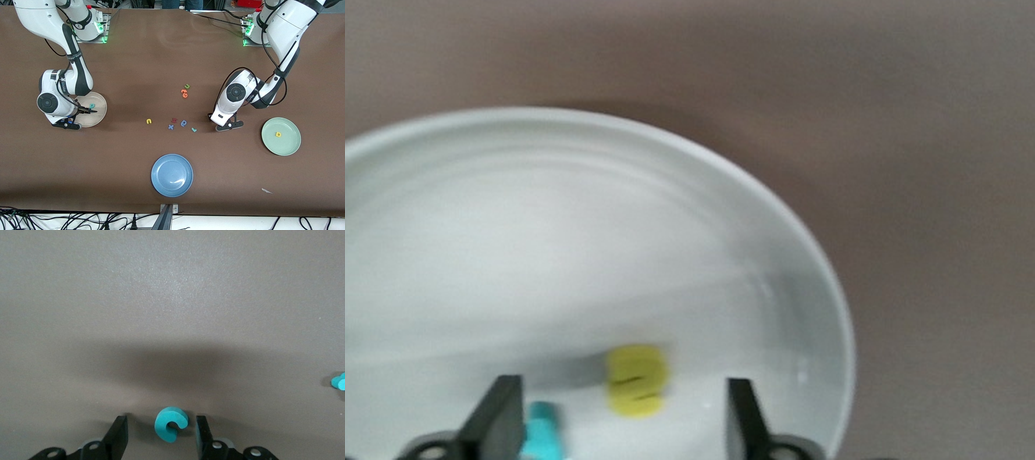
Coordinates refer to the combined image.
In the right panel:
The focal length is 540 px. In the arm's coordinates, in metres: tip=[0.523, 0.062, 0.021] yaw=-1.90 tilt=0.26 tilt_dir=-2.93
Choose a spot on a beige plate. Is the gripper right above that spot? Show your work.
Beige plate: at (770, 235)
Spot straight below the gripper: (624, 378)
Offset right in the picture ≈ 0.044 m
Offset up in the picture ≈ 0.052 m
Picture right, in the arm's axes = (cos(yaw), sin(yaw)) = (cos(-1.90), sin(-1.90)) = (-0.323, -0.946)
Picture up, in the arm's axes = (-sin(yaw), cos(yaw)) = (0.946, -0.323)
Move = offset right × picture right + offset up × picture up = 0.044 × (-0.323, -0.946) + 0.052 × (0.946, -0.323) = (0.035, -0.058) m
Target = tip + move = (0.523, 0.062) + (0.035, -0.058) = (0.558, 0.004) m
Distance to move = √(0.035² + (-0.058)²) = 0.068 m
Lined up (within 0.02 m)? 0.068 ≥ 0.02, so no
